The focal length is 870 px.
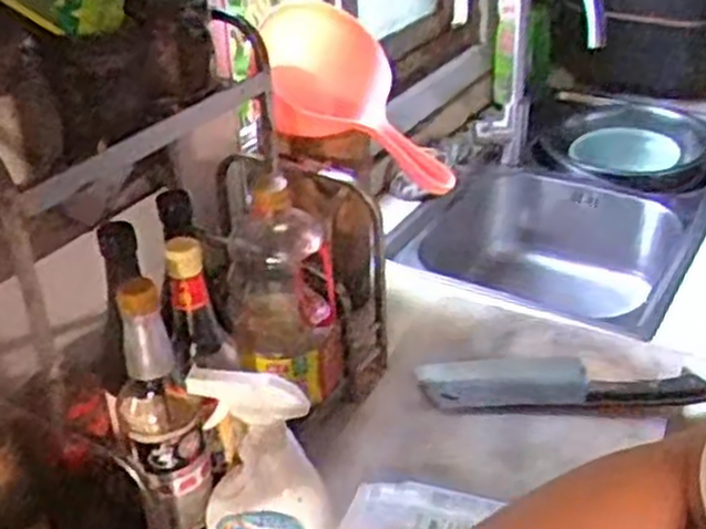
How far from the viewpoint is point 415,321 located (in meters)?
1.03

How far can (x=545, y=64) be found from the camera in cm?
169.9

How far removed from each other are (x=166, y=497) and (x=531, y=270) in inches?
35.23

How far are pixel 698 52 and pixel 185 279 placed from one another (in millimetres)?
1772

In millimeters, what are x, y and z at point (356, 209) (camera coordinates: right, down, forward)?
(4, -61, 975)

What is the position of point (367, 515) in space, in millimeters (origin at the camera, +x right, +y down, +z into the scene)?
(13, 221, 767)

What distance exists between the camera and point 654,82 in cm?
211.7

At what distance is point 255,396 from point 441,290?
48.6 centimetres

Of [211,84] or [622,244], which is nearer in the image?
[211,84]

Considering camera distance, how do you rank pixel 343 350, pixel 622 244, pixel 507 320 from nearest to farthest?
pixel 343 350
pixel 507 320
pixel 622 244

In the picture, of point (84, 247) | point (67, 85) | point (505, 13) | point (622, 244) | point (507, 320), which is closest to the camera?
point (67, 85)

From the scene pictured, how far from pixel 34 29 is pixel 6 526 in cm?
40.2

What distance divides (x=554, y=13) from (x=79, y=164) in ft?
3.60

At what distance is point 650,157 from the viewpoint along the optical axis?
1.53 meters

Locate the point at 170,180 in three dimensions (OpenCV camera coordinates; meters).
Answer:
(-0.190, -0.087, 0.914)

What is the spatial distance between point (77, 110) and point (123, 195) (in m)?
0.25

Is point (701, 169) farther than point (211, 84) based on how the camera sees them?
Yes

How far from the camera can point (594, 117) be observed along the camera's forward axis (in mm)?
1571

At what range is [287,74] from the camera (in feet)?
3.29

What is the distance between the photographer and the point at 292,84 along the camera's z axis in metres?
1.01

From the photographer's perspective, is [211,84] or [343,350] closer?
[211,84]

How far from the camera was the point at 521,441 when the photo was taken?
0.85 m

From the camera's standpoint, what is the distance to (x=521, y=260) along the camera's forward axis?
57.38 inches
